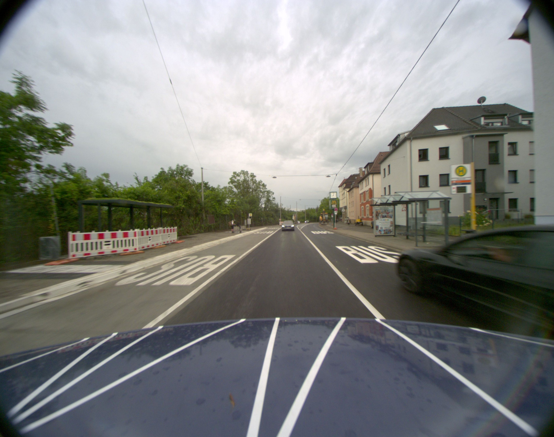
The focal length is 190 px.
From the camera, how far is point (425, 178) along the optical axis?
21.3 m

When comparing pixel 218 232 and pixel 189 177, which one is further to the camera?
pixel 189 177

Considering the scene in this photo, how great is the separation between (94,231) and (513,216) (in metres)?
34.8

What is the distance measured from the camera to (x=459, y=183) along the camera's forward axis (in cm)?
757

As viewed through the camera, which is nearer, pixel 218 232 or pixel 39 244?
pixel 39 244

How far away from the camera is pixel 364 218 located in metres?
42.2

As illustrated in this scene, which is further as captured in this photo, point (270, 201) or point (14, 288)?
point (270, 201)

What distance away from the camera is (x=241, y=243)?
14390mm

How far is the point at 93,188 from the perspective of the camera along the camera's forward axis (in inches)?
415

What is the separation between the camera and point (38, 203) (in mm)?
8965

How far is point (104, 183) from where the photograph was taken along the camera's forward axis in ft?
46.3

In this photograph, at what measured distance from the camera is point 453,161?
2017cm

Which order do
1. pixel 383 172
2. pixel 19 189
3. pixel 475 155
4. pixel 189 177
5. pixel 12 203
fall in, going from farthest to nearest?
pixel 189 177 → pixel 383 172 → pixel 475 155 → pixel 19 189 → pixel 12 203

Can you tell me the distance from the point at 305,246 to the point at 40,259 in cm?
1170

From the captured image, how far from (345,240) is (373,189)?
84.6ft

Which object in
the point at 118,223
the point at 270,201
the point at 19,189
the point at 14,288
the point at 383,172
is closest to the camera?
the point at 14,288

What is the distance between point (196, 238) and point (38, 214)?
31.0ft

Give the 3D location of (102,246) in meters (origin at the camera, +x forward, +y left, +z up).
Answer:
(11.18, 10.08, -1.49)

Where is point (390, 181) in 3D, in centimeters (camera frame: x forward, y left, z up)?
(2673, -1546, 541)

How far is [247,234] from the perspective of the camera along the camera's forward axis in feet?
74.8

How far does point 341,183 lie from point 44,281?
82290 millimetres

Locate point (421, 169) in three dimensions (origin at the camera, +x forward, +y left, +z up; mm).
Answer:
(20848, -15335, 5432)

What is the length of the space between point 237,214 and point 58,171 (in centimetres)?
2676
